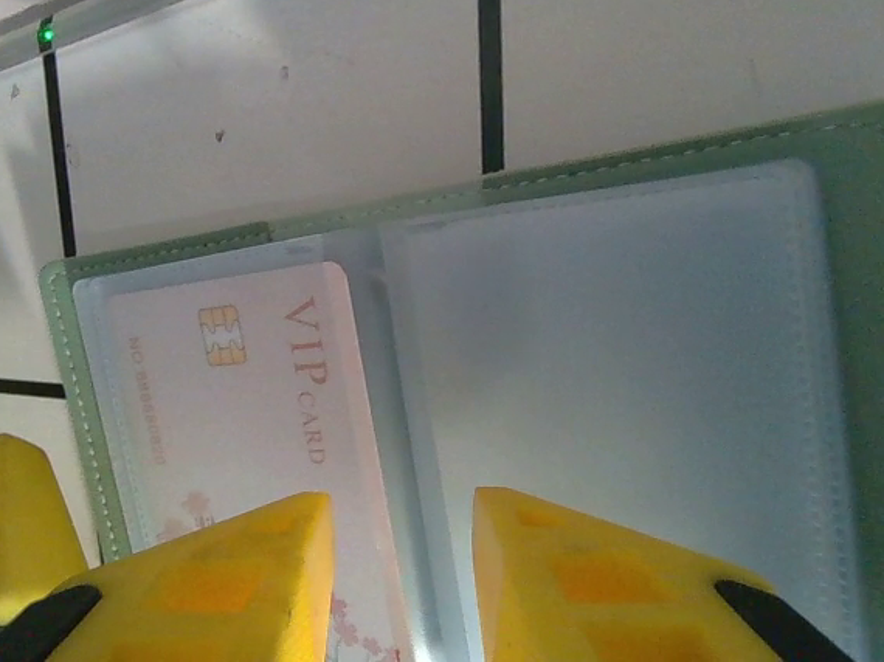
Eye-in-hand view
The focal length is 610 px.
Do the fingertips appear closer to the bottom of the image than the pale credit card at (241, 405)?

Yes

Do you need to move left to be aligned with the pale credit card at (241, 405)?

Yes

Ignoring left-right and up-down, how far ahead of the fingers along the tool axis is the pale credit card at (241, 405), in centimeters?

About 3 centimeters

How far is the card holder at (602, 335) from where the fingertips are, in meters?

About 0.04 meters

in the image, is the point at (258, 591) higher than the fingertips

No

